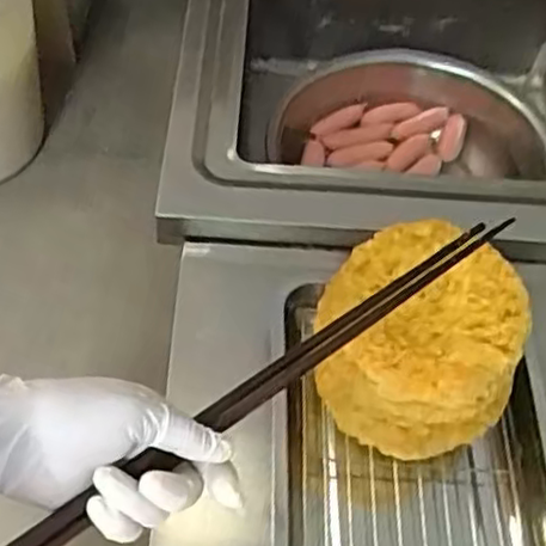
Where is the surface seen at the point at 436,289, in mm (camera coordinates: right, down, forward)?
(114, 12, 573)

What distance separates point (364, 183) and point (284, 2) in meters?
0.744

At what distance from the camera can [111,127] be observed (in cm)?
166.9

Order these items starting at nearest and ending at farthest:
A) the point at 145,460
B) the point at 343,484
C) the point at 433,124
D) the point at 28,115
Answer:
the point at 145,460 < the point at 343,484 < the point at 433,124 < the point at 28,115

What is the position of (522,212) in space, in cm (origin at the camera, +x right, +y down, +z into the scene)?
(22.1, -5.4, 73.7)

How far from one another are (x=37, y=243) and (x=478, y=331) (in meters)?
1.335

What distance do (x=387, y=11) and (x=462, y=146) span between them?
0.243 metres

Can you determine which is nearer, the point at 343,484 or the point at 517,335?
the point at 517,335

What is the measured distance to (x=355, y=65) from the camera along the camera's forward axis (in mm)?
1167

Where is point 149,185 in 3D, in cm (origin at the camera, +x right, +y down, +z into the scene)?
(-26.7, -18.8, 164.0)

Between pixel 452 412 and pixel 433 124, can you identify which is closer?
pixel 452 412

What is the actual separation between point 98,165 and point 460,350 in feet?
4.142

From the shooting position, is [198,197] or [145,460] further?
[198,197]

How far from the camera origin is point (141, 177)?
1.641m

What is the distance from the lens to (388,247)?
0.579 metres

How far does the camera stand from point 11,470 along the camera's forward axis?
0.350 metres

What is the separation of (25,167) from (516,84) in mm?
1012

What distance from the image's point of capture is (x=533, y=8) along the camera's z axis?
1.280 meters

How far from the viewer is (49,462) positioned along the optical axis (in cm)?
35.2

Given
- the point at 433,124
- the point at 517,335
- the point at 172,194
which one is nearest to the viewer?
the point at 517,335

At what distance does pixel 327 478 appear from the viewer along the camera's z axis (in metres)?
0.626

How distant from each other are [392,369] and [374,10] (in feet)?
2.703

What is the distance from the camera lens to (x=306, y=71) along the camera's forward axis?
1.210 m
